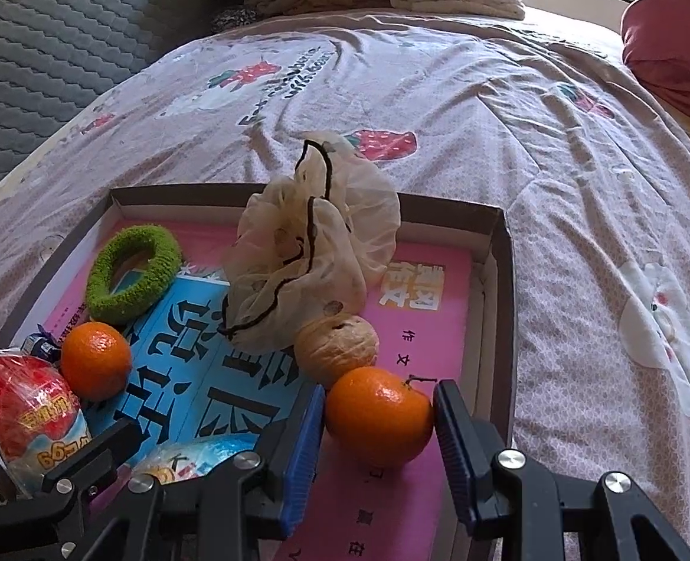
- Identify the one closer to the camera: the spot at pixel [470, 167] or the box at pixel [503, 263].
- Looks like the box at pixel [503, 263].
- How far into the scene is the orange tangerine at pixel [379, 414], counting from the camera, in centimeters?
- About 10.0 cm from the camera.
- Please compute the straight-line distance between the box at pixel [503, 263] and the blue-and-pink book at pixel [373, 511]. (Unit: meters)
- Estimated: 0.123 m.
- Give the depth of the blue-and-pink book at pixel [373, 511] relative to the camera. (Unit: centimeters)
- It's 11.4 cm away.
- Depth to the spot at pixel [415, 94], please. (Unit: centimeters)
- Close to 34.1 cm.
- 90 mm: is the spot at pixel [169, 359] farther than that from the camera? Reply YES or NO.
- YES
